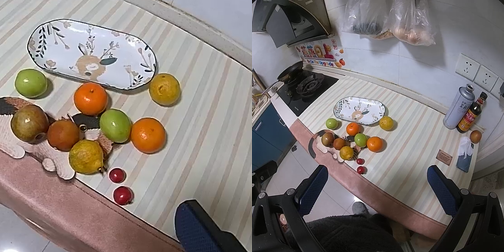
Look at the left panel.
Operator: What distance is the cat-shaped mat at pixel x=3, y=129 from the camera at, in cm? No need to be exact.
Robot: 48 centimetres
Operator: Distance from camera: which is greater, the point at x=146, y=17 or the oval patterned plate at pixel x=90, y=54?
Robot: the point at x=146, y=17
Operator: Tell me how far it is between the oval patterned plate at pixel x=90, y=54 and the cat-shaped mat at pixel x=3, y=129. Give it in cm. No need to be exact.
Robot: 25 centimetres
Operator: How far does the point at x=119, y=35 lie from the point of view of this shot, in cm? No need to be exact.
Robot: 62 centimetres
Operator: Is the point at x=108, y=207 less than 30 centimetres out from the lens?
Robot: no
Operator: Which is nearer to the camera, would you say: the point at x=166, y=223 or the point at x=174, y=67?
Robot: the point at x=166, y=223
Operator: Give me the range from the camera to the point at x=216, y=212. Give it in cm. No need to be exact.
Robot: 50 centimetres
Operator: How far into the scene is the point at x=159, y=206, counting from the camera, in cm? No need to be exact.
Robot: 49 centimetres
